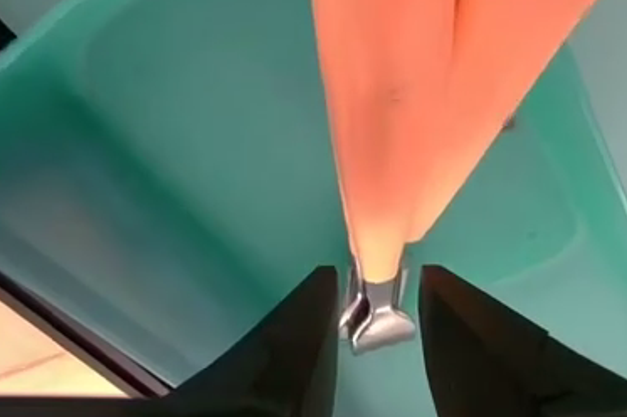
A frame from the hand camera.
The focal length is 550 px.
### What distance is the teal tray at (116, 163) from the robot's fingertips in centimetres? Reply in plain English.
roughly 11 centimeters

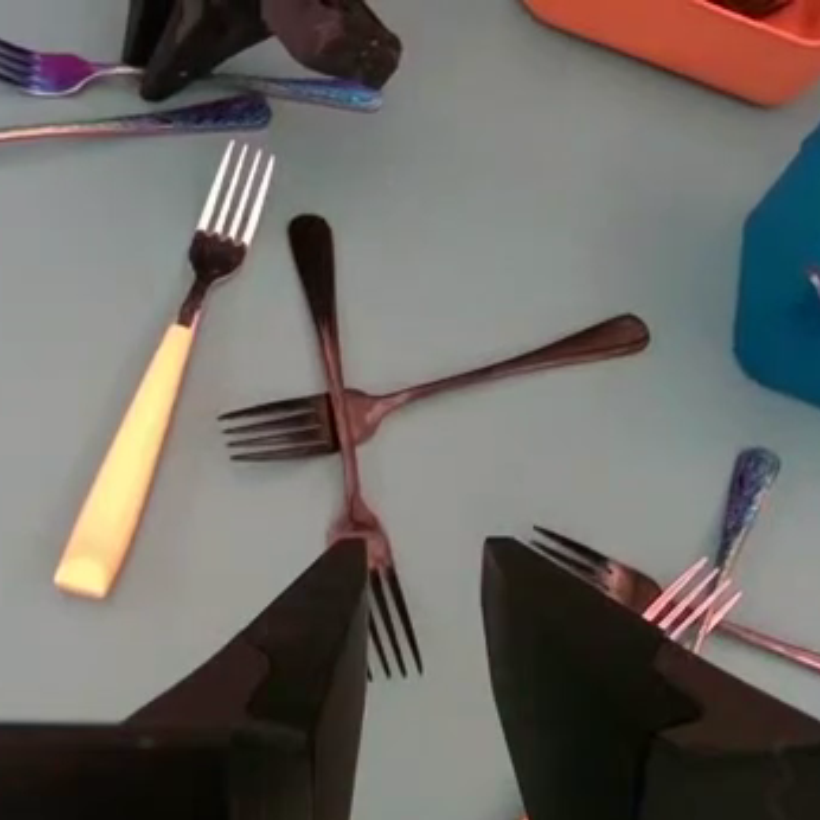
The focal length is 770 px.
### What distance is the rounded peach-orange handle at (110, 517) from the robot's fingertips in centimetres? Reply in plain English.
roughly 19 centimeters

